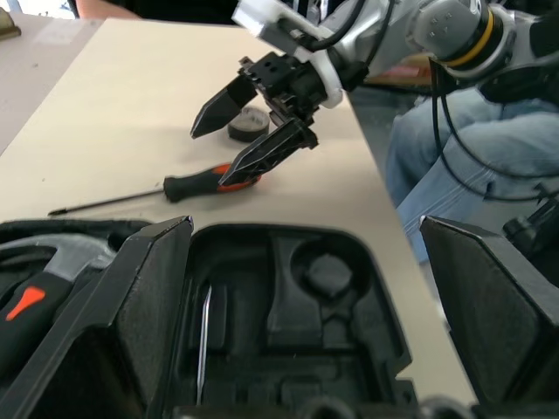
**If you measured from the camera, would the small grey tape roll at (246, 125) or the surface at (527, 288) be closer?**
The surface at (527, 288)

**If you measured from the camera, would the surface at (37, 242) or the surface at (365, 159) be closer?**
The surface at (37, 242)

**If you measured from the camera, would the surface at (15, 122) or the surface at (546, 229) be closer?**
The surface at (15, 122)

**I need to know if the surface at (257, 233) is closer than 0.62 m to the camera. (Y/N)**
Y

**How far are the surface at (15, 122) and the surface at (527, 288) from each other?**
0.475 m

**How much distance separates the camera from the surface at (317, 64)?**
0.266 m

